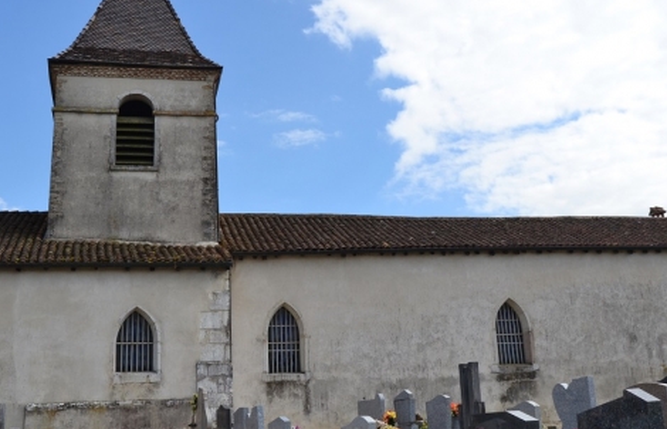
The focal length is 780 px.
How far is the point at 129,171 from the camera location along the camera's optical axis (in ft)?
67.0

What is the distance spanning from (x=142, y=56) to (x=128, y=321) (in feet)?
24.5

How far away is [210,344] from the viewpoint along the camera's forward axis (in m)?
18.8

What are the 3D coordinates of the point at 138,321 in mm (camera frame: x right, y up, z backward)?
(-4695, -2570, -18769)

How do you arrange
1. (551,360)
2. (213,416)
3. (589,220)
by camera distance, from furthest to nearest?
(589,220), (551,360), (213,416)

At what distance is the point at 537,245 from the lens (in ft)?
73.5

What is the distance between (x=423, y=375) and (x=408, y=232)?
166 inches

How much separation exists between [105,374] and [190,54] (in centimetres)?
915

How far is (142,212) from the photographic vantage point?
20273 mm

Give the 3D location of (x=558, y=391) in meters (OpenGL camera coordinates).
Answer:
(3.84, -3.01, -13.54)

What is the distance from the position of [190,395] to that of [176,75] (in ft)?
28.3

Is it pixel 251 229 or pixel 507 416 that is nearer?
pixel 507 416

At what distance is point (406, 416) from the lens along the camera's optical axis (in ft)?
54.1

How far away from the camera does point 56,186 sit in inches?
785

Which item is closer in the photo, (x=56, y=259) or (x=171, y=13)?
(x=56, y=259)

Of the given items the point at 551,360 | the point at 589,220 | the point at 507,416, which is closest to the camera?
the point at 507,416

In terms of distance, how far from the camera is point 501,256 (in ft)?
73.2

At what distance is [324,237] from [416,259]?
8.53 feet

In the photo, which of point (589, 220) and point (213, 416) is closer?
point (213, 416)

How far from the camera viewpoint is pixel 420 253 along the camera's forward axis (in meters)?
21.5

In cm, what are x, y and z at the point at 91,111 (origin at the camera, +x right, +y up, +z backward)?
(-647, 275, -2061)

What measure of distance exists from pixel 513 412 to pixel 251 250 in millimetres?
12291

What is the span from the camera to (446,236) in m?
22.6
